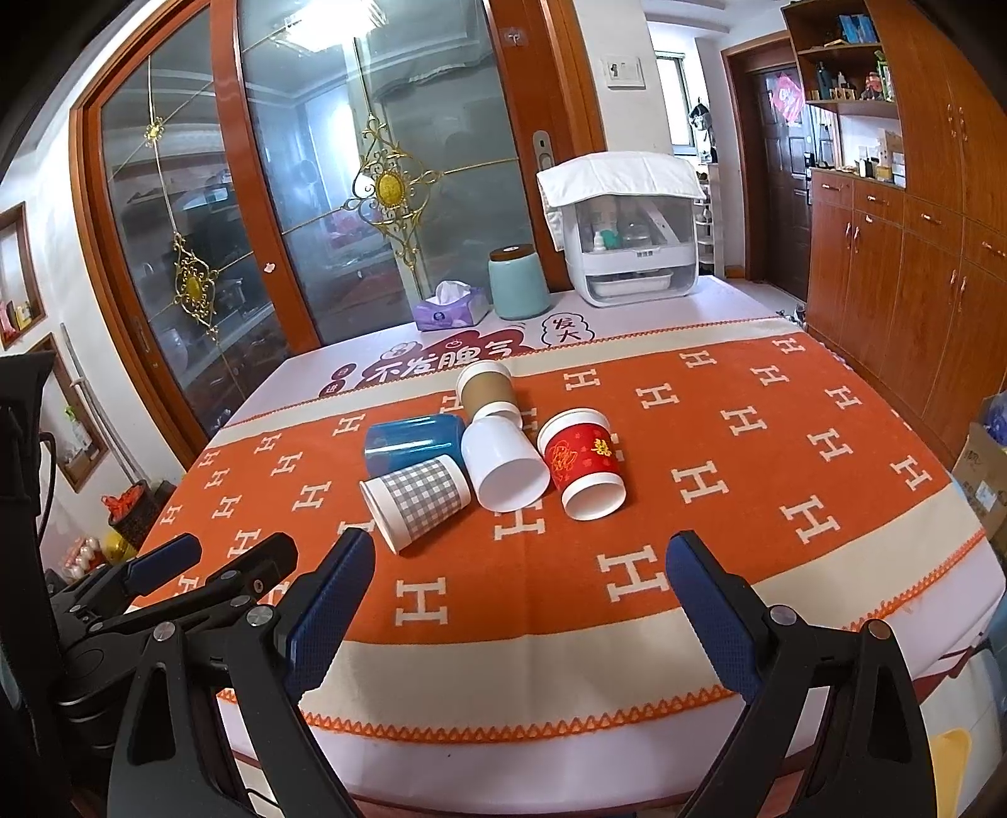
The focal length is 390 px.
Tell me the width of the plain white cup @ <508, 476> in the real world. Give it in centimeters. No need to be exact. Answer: About 6 centimeters, judging by the image.
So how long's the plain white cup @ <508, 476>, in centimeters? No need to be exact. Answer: That's around 10 centimeters.
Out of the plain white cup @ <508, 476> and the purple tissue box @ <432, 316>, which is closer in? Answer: Going with the plain white cup.
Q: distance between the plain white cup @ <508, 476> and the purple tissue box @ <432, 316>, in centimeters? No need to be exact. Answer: They're about 54 centimeters apart.
